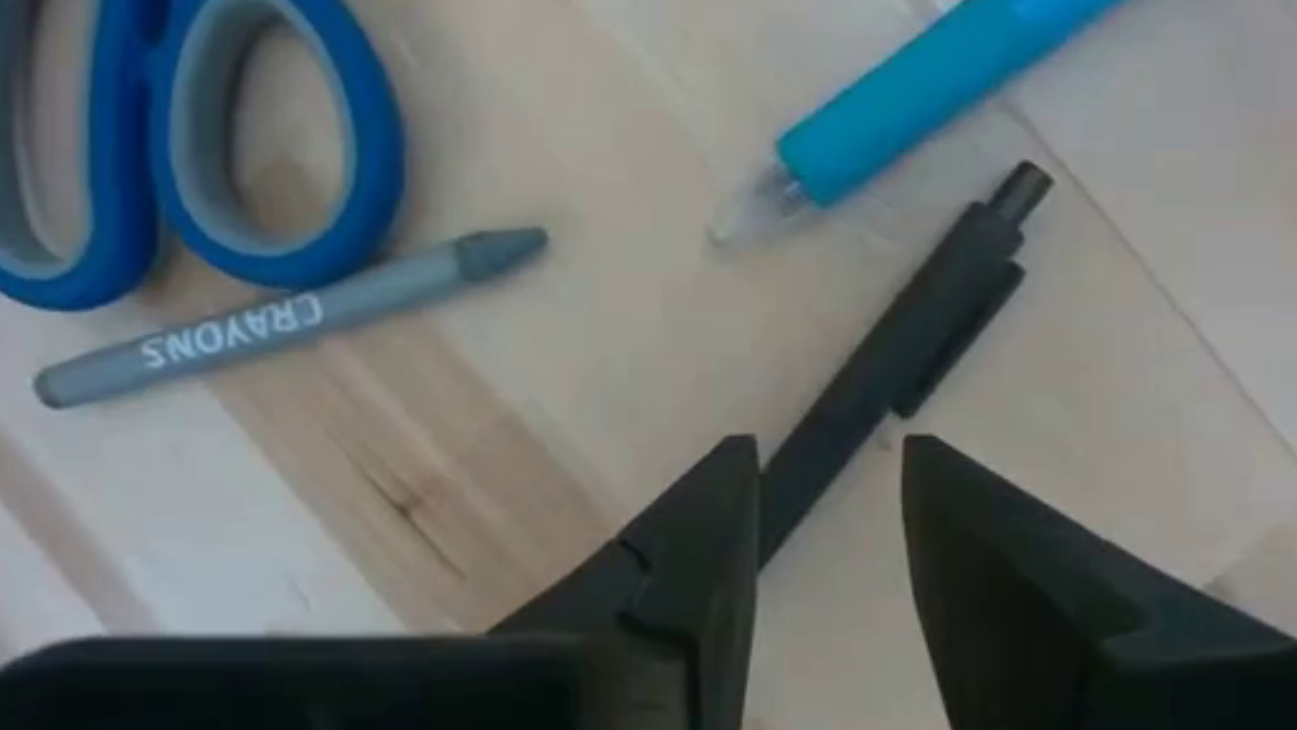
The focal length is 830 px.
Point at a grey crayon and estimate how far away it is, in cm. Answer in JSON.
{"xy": [295, 323], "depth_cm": 13.2}
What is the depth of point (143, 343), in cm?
13.4
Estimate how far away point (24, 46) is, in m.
0.136
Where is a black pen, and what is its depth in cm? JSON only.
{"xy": [915, 335], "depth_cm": 12.6}
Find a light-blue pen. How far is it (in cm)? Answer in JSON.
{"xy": [1004, 19], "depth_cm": 11.7}
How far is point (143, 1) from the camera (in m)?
0.126
